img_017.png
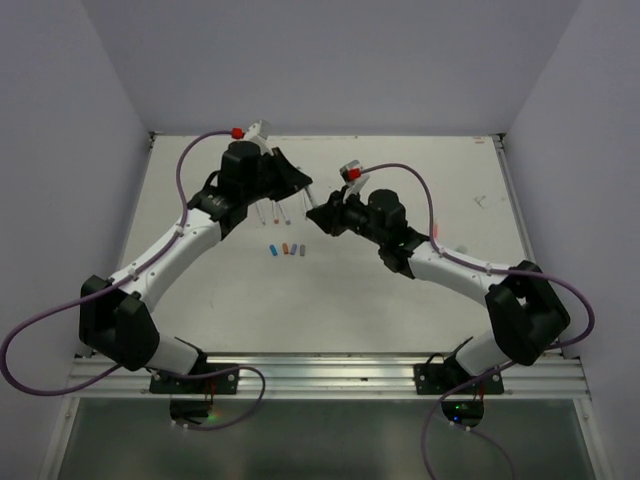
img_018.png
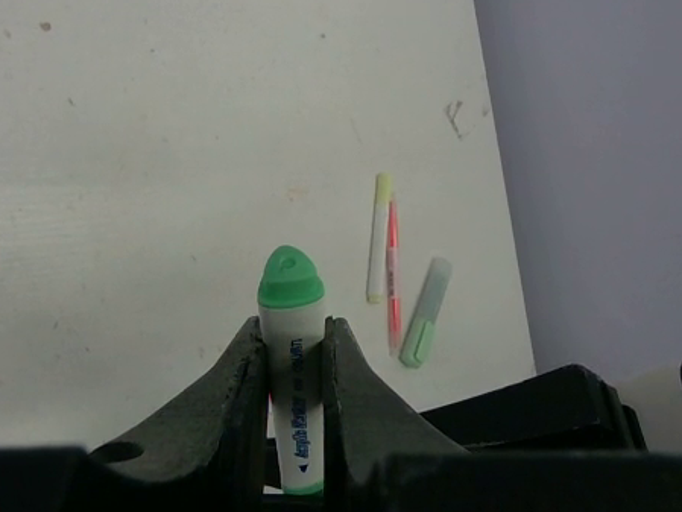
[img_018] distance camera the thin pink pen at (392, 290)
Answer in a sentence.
The depth is 56.1 cm.

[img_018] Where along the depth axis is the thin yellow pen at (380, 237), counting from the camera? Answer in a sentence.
That's 55.3 cm.

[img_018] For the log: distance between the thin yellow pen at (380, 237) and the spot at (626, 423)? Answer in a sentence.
It's about 37.6 cm.

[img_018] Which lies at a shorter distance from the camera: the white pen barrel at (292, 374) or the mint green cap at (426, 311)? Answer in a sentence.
The white pen barrel sits closer.

